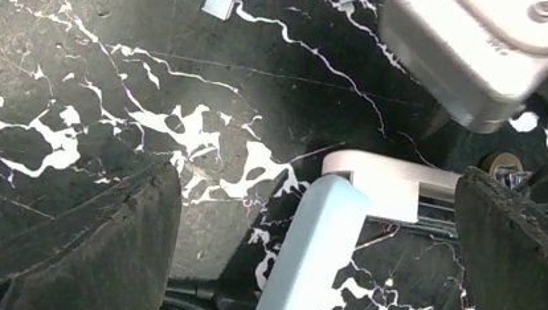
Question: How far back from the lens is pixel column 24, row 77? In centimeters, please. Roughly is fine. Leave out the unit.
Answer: 23

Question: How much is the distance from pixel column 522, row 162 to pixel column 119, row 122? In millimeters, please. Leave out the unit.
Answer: 230

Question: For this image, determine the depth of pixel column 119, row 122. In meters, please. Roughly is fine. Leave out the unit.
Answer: 0.24

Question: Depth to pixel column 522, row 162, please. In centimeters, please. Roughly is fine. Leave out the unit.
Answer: 33

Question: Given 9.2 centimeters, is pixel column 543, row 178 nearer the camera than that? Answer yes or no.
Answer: no

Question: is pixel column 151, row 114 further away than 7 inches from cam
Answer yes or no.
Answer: yes

